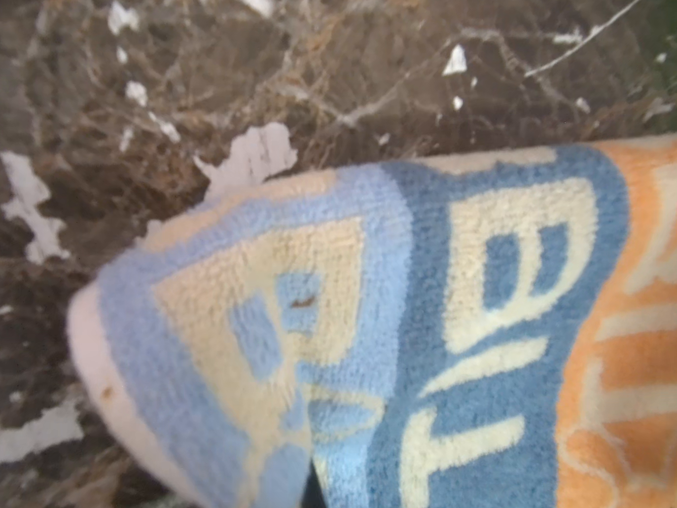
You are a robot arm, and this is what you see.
Between the surface at (485, 146) and the surface at (60, 258), which is further from where the shot was taken?
the surface at (485, 146)
Which is at a greater distance from the camera, the surface at (576, 458) or the surface at (325, 23)?
the surface at (576, 458)
Between the surface at (325, 23) and the surface at (60, 258), what's the distance?
7.5 cm
Tell me how far into the scene the surface at (545, 204) sits, measured from the camera.
8.6 cm
How far into the scene is the surface at (383, 191), counting from the camera?
7.0 cm
What distance is the surface at (354, 27) from the camera at?
8.0 cm
